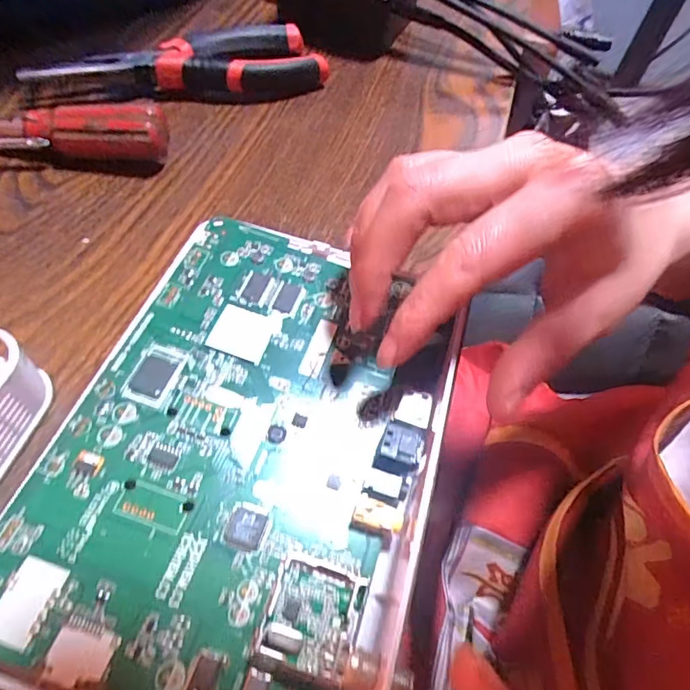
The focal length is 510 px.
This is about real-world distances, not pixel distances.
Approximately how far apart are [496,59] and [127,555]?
0.340 m

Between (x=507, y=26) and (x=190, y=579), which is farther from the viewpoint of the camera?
(x=507, y=26)

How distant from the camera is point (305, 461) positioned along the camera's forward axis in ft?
0.543

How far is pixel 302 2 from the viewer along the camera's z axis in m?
0.326

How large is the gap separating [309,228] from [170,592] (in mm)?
163

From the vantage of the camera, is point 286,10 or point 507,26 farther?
point 286,10

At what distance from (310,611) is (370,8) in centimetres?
33.3

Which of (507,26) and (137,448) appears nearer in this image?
(137,448)

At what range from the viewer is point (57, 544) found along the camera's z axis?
0.141m

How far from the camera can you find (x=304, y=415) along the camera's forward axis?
0.173 meters

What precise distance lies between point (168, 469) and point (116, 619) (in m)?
0.042

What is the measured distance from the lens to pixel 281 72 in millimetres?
282

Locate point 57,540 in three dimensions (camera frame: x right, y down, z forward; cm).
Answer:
(-8.0, 5.5, 14.1)

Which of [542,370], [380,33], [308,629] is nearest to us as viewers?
[308,629]

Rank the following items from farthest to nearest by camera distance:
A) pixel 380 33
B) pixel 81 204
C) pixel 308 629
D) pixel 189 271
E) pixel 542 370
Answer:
pixel 380 33, pixel 81 204, pixel 189 271, pixel 542 370, pixel 308 629

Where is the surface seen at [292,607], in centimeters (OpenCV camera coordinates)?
(-1.4, 7.1, 13.7)

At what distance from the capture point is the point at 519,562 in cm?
31.1

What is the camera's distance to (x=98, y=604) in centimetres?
13.4

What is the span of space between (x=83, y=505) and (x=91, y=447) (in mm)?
18

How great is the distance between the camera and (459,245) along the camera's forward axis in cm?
15.0

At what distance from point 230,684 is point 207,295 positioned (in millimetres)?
127

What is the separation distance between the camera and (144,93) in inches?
11.06

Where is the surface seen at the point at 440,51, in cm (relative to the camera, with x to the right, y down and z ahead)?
(6.3, -19.3, 33.6)
